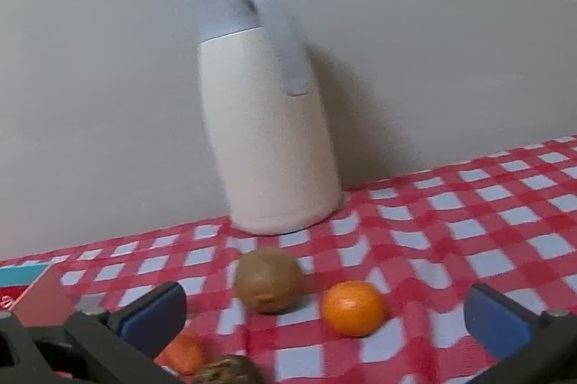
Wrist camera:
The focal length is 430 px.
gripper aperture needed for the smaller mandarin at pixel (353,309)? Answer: Something like 3.9 cm.
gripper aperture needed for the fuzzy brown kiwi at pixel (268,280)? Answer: Something like 5.5 cm.
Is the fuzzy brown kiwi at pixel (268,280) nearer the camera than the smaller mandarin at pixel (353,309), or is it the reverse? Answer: Going with the smaller mandarin.
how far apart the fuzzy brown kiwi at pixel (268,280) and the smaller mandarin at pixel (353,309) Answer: The distance is about 7.1 cm.
